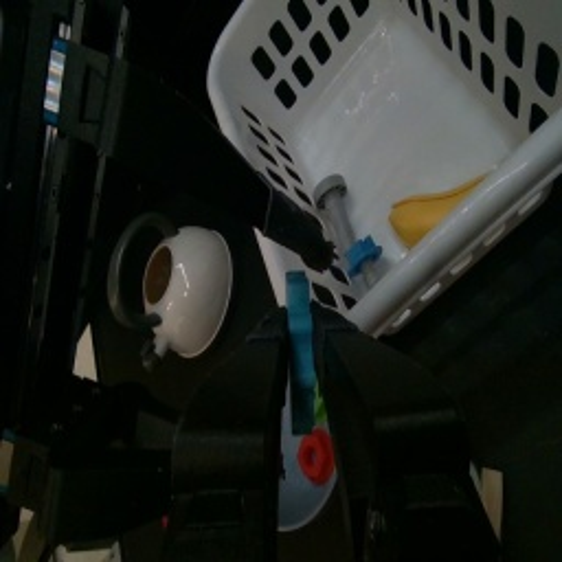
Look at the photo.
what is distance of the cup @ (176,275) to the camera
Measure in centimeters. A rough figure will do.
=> From the lens, the cup @ (176,275) is about 43 cm away.
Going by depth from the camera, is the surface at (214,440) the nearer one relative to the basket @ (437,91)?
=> yes
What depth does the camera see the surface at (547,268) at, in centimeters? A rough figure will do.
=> The estimated depth of the surface at (547,268) from the camera is 25 cm.
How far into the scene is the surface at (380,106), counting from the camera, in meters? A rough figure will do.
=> The camera sees the surface at (380,106) at a depth of 0.38 m.
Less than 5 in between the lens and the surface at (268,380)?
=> yes
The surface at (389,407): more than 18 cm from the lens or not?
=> no
